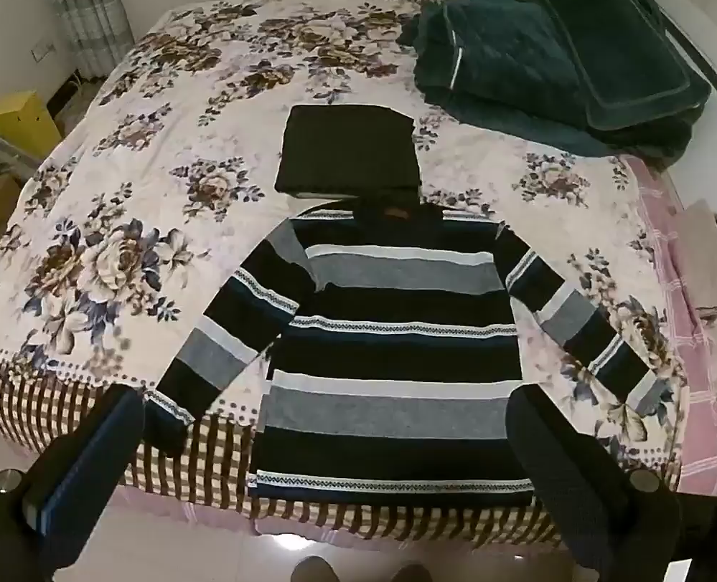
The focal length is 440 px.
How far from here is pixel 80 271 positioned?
2.678 feet

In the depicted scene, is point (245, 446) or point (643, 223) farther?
point (643, 223)

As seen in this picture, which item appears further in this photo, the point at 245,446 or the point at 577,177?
the point at 577,177

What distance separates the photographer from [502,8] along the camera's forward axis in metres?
1.015

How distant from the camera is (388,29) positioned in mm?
1274

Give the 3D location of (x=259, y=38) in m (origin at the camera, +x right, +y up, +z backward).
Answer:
(-0.316, 0.838, -1.254)

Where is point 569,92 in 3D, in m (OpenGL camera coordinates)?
(0.565, 0.501, -0.967)

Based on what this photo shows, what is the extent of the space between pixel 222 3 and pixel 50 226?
113.3 centimetres

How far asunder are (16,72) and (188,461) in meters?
2.088

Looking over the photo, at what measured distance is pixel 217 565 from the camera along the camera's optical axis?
92.8 centimetres

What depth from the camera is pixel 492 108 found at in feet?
3.456

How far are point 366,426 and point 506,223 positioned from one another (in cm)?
53.4

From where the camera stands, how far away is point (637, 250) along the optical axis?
90.3 centimetres

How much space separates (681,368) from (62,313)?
1303mm

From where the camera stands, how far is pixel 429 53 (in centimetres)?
107.2

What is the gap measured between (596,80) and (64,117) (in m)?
2.384

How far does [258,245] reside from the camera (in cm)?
86.4

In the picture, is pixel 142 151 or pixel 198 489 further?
pixel 142 151

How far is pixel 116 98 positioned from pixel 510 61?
3.877 feet

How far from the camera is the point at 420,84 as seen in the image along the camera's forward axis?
1.097m

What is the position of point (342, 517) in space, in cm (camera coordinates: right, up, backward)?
(-1.8, -37.2, -65.1)
